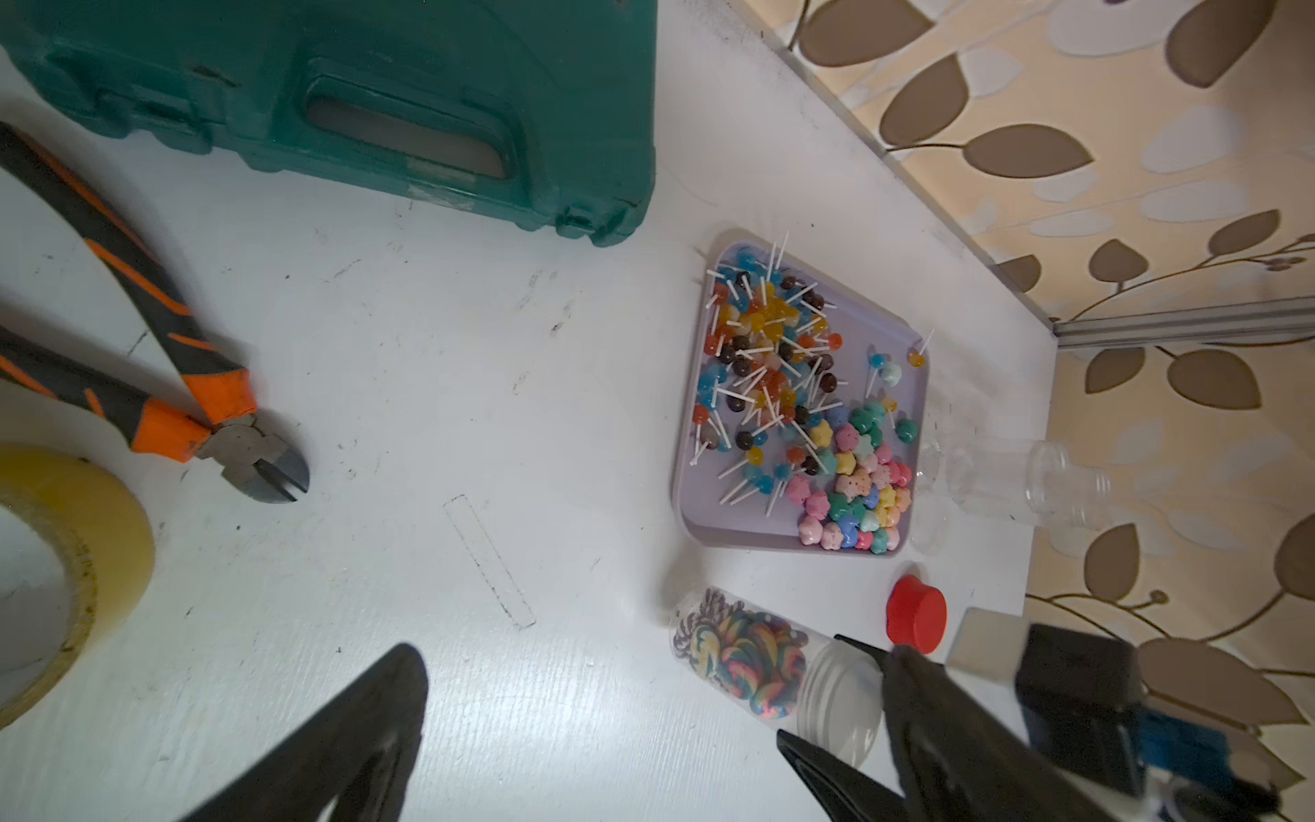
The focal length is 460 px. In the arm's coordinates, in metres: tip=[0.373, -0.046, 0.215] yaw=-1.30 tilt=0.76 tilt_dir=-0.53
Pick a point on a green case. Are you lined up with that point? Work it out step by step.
Green case: pixel (357, 93)
Where the gripper would land if lowered straight down: (457, 516)
Offset right in the image: about -0.051 m
Offset up in the image: about 0.185 m
Image right, in the arm's axes = (cos(yaw), sin(yaw)) = (cos(-1.30), sin(-1.30)) = (0.267, -0.964)
Image up, in the arm's axes = (-sin(yaw), cos(yaw)) = (0.964, 0.267)
Move = offset right * image right + offset up * image up = -0.051 * (0.267, -0.964) + 0.185 * (0.964, 0.267) = (0.165, 0.099) m
New position = tip + move = (0.373, -0.046) + (0.165, 0.099) = (0.538, 0.053) m
Length of the move = sqrt(0.165^2 + 0.099^2) = 0.192 m
Lined up (within 0.02 m)? 0.192 >= 0.02, so no
